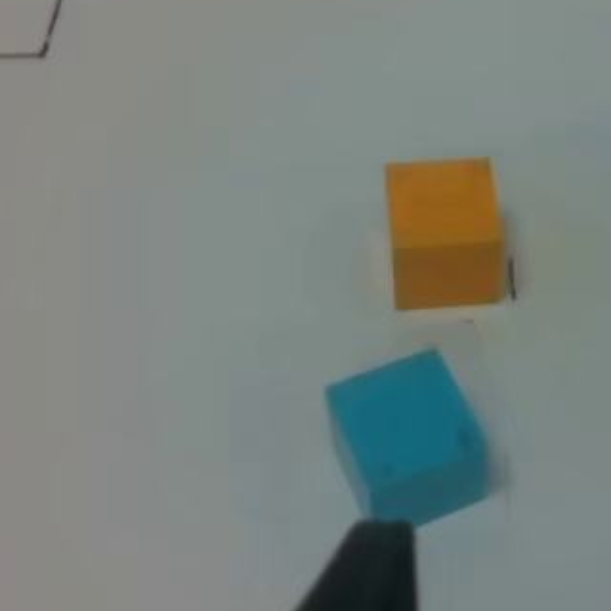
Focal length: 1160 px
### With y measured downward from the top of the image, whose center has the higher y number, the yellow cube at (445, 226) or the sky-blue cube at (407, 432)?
The sky-blue cube.

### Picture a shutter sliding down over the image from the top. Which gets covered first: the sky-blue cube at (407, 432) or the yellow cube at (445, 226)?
The yellow cube.

